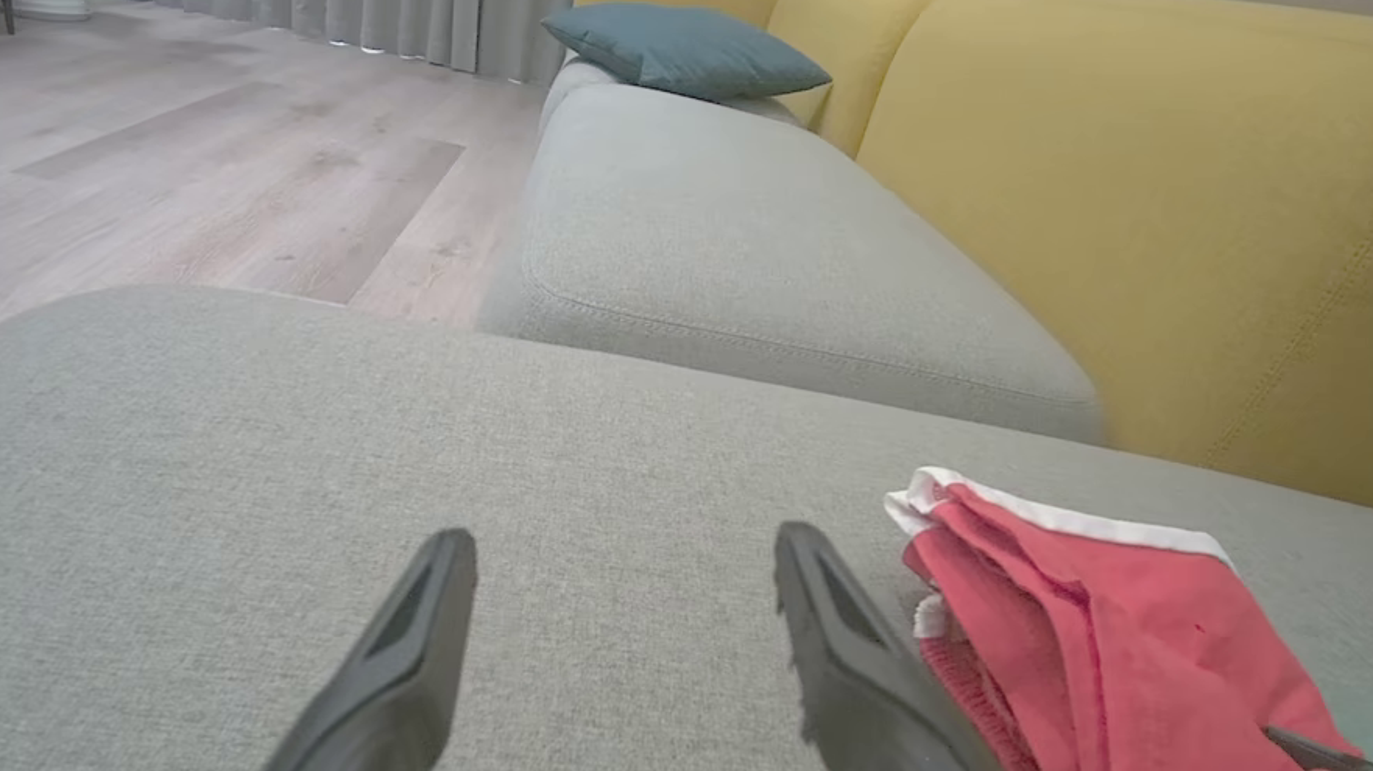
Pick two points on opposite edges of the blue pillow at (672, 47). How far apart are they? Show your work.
Real size ~ 65.9 cm
Endpoints: (544, 20), (829, 81)
Apparent size = sqrt((829 - 544)**2 + (81 - 20)**2) = 291 px
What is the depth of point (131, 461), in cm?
27.8
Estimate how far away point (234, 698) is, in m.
0.206
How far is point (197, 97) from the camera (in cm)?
208.6
